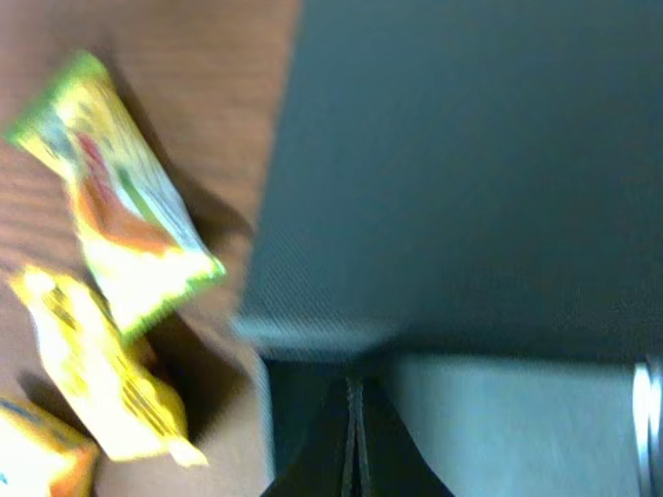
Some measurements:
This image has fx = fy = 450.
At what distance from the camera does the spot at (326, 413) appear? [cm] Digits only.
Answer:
7.5
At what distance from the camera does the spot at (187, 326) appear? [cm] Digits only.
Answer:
21.1
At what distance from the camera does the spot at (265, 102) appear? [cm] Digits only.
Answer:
18.4
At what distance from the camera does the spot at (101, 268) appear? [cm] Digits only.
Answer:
18.2
